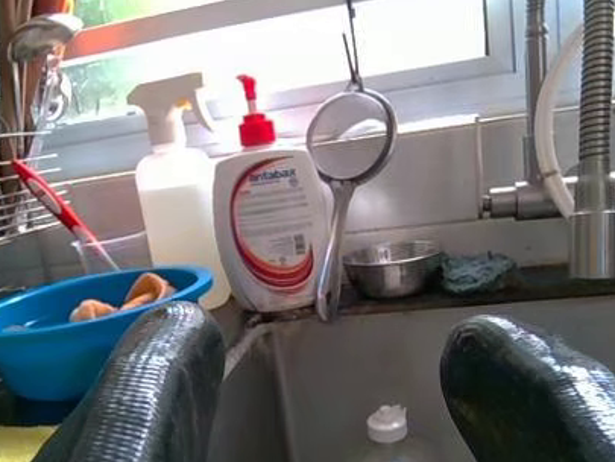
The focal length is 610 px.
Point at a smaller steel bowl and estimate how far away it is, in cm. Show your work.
Position in the image: (392, 268)
Edge pixels: (348, 275), (440, 265)
Size in the image = sqrt((440 - 348)^2 + (275 - 265)^2) = 93 px
Real size: about 7.4 cm
Depth = focal length * real size / size in the image = 610 * 7.4 / 93 = 48.5 cm
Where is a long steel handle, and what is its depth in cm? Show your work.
Position in the image: (328, 286)
Edge pixels: (325, 321), (342, 182)
Size in the image = sqrt((342 - 325)^2 + (321 - 182)^2) = 140 px
Real size: about 11.5 cm
Depth = focal length * real size / size in the image = 610 * 11.5 / 140 = 50.1 cm
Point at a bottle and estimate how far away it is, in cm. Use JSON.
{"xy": [173, 177], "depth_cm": 51.4}
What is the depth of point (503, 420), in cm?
8.4
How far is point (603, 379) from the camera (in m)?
0.070
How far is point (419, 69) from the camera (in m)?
0.580
